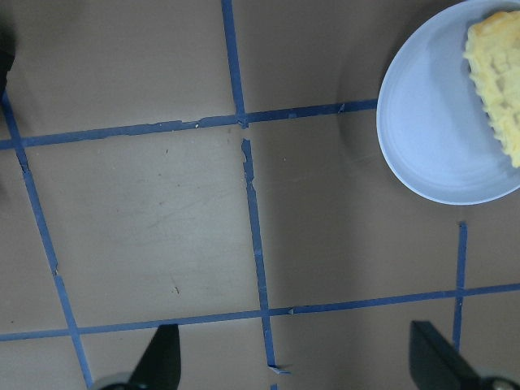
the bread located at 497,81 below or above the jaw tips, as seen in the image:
Above.
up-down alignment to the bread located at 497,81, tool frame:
14.4 cm up.
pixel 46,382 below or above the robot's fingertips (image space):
Below.
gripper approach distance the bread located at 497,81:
20.4 cm.
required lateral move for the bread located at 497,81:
Right.
